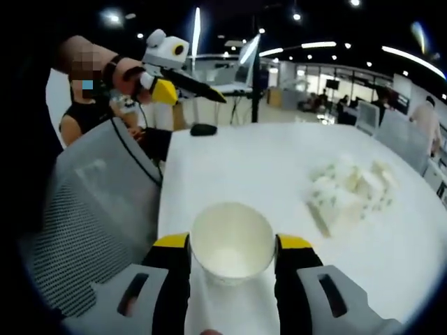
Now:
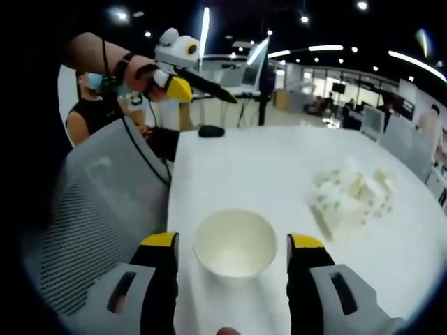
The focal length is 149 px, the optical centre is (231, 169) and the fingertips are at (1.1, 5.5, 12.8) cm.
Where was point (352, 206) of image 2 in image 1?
[349, 200]
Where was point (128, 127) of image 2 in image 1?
[118, 128]
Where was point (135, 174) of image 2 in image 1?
[125, 175]
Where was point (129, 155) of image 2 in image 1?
[120, 157]
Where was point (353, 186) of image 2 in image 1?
[350, 180]
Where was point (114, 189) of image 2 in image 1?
[107, 191]
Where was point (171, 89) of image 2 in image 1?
[156, 91]
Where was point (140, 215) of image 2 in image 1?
[133, 216]
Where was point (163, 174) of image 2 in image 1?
[155, 174]
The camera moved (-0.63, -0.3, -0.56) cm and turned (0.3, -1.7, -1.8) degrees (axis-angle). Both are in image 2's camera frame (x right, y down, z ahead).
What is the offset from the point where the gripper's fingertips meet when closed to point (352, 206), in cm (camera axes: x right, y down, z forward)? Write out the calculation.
Same point in image 1: (349, 200)
Lens distortion: too large to triangulate
Depth ≈ 15.8 cm
Right of the camera ≈ 17.6 cm
Down from the camera ≈ 5.3 cm
From the fingertips = (right, down, depth) − fingertips = (17.6, 5.3, 15.8) − (1.1, 5.5, 12.8) = (16.5, -0.2, 3.0) cm
Is that point where the fingertips would close? no
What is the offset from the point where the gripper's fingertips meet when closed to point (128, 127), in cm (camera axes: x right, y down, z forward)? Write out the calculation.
Same point in image 1: (118, 128)
Lens distortion: too large to triangulate
Depth ≈ 22.4 cm
Right of the camera ≈ -19.4 cm
Down from the camera ≈ -8.1 cm
From the fingertips = (right, down, depth) − fingertips = (-19.4, -8.1, 22.4) − (1.1, 5.5, 12.8) = (-20.5, -13.6, 9.6) cm
Is that point where the fingertips would close? no
